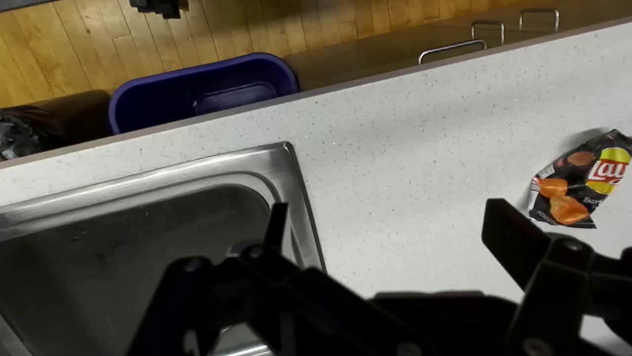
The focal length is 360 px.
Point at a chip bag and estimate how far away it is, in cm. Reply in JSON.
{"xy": [573, 184], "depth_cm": 47.6}
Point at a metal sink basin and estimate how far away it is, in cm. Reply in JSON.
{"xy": [93, 239], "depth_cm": 56.2}
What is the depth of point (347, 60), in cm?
92.9
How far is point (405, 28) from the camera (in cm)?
119.3
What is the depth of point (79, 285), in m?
0.58
